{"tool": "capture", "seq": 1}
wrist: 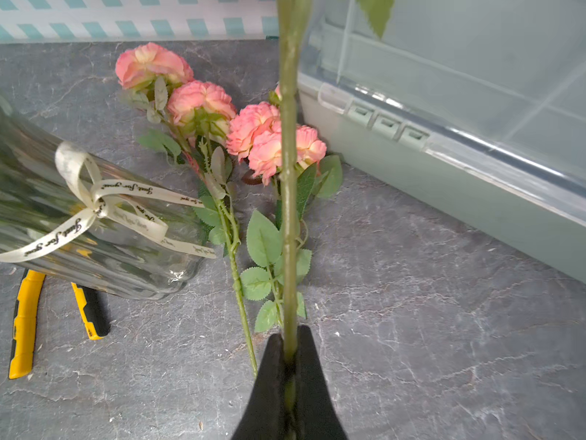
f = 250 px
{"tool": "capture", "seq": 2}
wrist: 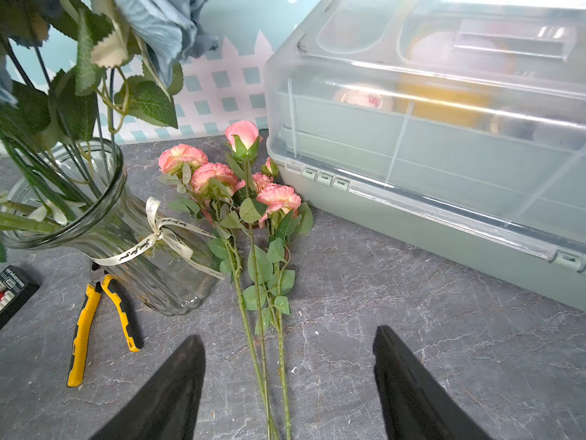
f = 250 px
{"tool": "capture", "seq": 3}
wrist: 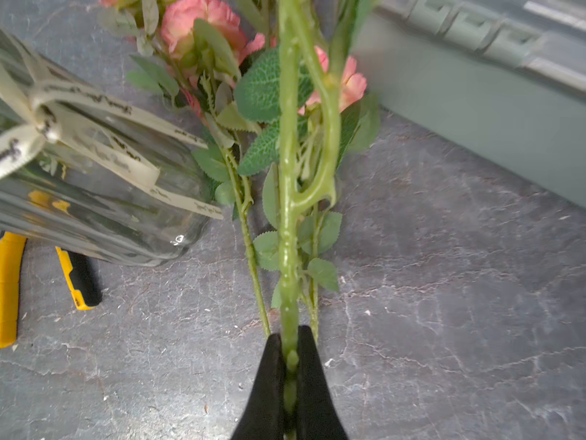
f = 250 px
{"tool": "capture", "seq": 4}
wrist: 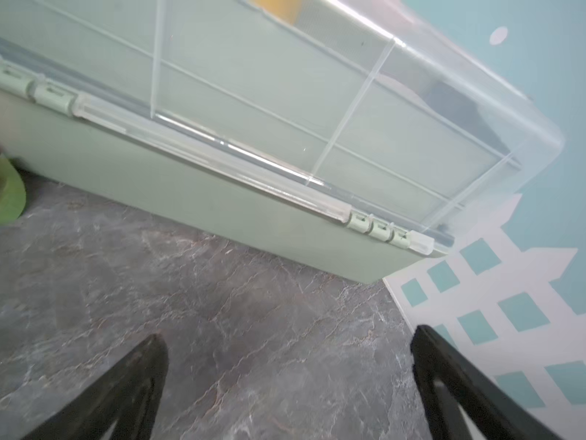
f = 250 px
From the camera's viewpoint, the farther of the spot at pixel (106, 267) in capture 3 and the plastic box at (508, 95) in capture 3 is the spot at pixel (106, 267) in capture 3.
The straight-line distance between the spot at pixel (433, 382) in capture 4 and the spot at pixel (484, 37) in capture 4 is 341 mm.
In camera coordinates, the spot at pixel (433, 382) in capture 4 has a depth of 87 mm.
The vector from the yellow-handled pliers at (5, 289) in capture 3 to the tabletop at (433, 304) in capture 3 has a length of 366 mm.
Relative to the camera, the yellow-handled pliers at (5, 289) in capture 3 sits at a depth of 210 mm.
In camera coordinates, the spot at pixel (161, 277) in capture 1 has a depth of 218 mm.
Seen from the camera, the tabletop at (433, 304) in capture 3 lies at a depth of 201 mm.
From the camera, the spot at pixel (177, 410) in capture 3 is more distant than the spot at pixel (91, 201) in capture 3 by 70 mm.
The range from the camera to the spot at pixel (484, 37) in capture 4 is 271 mm.
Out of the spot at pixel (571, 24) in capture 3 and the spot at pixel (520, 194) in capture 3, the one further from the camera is the spot at pixel (520, 194) in capture 3.
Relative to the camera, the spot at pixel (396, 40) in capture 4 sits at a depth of 133 mm.
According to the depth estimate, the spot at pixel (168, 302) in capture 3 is 212 mm from the camera.
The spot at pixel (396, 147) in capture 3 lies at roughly 228 mm from the camera.
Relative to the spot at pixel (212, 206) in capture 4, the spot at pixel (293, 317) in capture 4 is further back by 38 mm.
